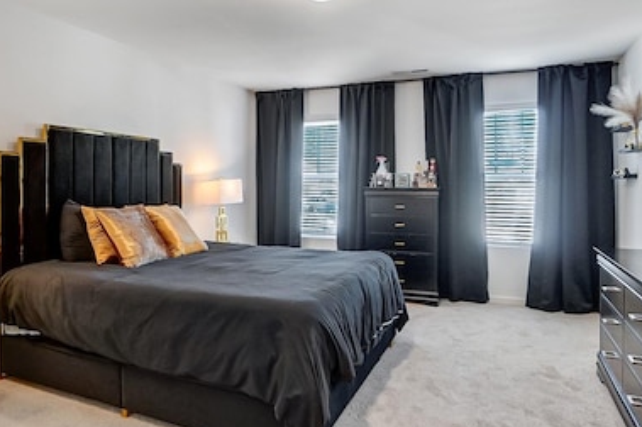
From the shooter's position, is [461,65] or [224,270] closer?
[224,270]

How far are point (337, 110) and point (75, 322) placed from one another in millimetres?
4430

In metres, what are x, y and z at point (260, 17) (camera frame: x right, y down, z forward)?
(-0.47, -1.49, 3.52)

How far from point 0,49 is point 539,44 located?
4.45 m

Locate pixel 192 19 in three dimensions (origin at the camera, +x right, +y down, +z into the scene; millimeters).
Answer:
(-991, -1488, 3502)

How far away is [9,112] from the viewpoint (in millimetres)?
3150

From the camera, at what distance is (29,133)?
329cm

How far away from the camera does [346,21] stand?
12.1 feet

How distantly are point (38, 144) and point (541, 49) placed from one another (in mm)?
4455

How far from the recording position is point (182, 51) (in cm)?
437

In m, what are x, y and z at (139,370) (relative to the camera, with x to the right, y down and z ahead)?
(-1.01, 0.86, 2.60)

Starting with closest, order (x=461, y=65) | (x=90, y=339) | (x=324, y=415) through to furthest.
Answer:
(x=324, y=415) → (x=90, y=339) → (x=461, y=65)

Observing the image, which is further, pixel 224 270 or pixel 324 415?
pixel 224 270

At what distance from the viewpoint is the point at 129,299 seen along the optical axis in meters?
2.57

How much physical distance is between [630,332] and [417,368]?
1.35 meters

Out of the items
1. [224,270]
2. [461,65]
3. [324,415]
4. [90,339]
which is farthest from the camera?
[461,65]

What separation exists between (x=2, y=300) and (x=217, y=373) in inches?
66.1

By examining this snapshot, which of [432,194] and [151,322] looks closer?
[151,322]

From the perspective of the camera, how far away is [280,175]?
21.1ft

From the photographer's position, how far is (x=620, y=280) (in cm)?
289

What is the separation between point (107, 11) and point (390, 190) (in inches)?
138

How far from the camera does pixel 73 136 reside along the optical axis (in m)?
3.52

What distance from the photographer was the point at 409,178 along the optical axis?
5844 mm
